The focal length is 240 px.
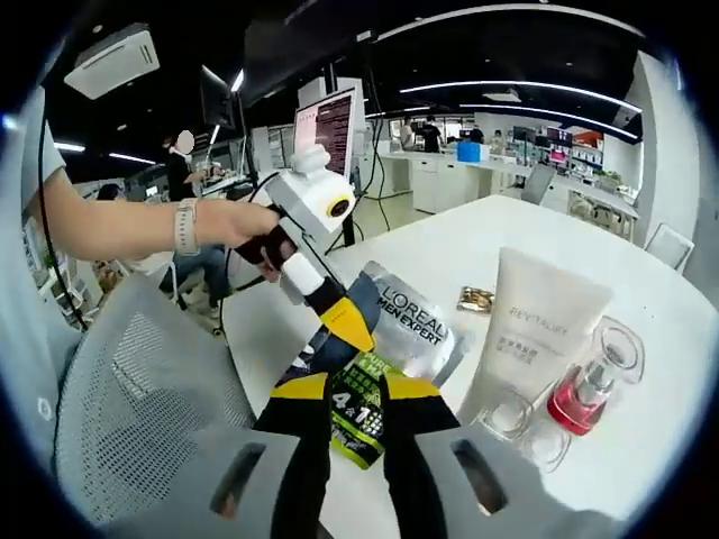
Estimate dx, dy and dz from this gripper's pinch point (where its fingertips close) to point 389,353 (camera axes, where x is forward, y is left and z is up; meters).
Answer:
(0.053, -0.015, -0.012)

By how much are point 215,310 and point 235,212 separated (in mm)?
1450

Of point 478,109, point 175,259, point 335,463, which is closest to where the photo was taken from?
point 335,463

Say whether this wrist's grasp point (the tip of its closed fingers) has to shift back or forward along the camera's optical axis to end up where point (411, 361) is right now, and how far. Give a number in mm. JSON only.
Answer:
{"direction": "forward", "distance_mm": 48}

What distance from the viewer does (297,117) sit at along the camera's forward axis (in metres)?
0.64

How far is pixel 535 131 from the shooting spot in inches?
122.93

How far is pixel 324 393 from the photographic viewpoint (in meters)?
0.09

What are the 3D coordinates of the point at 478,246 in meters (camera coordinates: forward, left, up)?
(0.497, -0.281, 0.053)

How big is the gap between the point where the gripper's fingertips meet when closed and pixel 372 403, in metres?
0.06

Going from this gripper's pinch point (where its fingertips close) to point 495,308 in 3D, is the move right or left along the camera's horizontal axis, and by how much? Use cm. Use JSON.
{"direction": "right", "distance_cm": 5.7}

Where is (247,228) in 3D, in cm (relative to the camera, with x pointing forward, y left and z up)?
(20.8, 10.4, 3.9)

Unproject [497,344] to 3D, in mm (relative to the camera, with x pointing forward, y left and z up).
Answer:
(103, -73, -39)

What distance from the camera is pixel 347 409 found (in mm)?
161

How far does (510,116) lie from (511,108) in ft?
1.05

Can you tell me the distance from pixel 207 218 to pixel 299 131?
574 millimetres

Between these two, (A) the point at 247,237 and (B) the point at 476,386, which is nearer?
(B) the point at 476,386

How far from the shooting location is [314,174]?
0.669 ft

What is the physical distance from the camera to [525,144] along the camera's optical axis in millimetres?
3443

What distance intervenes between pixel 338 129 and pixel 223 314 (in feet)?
1.50

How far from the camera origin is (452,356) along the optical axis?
0.18 m

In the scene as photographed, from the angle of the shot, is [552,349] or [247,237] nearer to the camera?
[552,349]

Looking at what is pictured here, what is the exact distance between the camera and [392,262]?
1.537 feet

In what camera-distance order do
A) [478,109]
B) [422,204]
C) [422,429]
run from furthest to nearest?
[478,109], [422,204], [422,429]

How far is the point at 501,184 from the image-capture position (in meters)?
2.65

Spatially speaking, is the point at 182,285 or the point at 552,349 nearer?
the point at 552,349

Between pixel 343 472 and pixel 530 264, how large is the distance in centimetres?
21.0

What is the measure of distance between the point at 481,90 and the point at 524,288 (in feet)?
19.12
